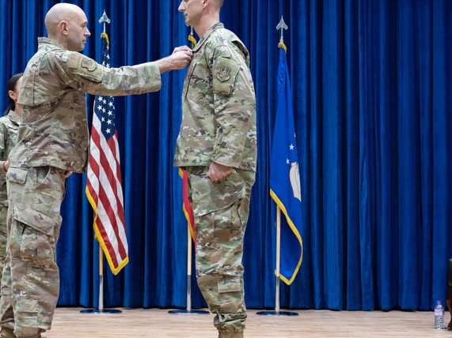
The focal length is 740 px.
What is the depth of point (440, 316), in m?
4.672
